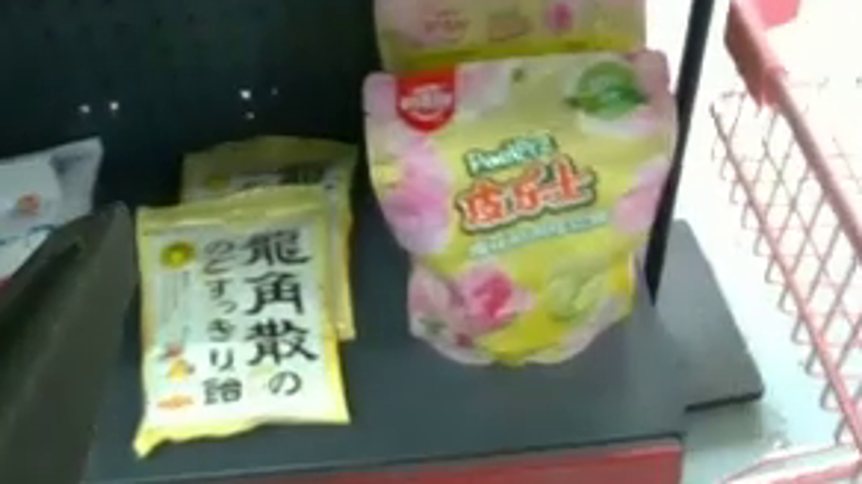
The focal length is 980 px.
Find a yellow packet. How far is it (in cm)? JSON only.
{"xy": [231, 252], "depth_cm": 66.6}
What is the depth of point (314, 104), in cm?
74.2
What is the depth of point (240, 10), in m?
0.68
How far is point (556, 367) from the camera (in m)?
0.63
